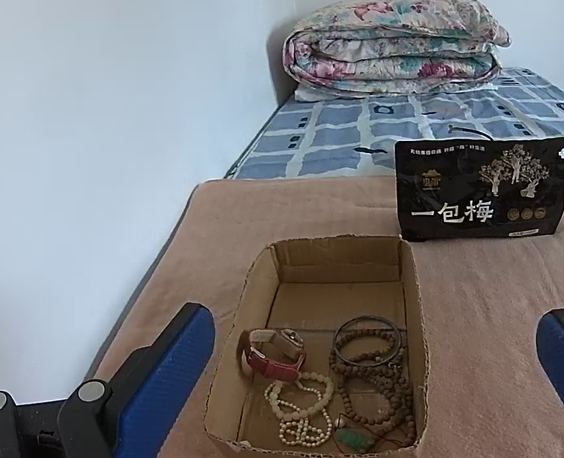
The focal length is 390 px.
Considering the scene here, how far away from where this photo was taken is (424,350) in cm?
30.0

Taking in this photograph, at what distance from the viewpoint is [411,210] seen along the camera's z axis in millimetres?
500

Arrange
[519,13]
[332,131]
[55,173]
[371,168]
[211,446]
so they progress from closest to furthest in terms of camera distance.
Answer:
[211,446]
[55,173]
[371,168]
[332,131]
[519,13]

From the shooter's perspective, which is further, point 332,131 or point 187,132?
point 332,131

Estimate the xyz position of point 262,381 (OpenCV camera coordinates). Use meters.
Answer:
(-0.025, 0.153, 0.378)

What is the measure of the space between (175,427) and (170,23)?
614mm

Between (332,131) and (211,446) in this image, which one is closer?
(211,446)

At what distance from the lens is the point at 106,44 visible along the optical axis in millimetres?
462

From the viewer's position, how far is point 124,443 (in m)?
0.071

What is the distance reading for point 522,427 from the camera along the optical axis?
26.4 cm

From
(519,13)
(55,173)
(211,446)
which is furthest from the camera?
(519,13)

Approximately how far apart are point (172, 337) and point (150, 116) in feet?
1.827

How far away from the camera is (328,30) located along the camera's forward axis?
1102 millimetres

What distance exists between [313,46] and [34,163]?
100.5 centimetres

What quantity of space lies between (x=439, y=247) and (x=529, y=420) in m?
0.277

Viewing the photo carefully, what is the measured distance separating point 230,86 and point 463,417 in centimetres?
84.4

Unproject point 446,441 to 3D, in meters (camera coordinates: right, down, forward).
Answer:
(0.129, 0.187, 0.281)

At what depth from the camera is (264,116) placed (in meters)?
1.164

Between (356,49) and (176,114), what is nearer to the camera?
(176,114)

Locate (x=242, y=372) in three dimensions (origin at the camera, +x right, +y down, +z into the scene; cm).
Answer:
(-4.3, 13.8, 36.5)

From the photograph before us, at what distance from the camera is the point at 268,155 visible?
922 millimetres

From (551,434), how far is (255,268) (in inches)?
13.65

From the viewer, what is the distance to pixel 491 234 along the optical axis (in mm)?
482
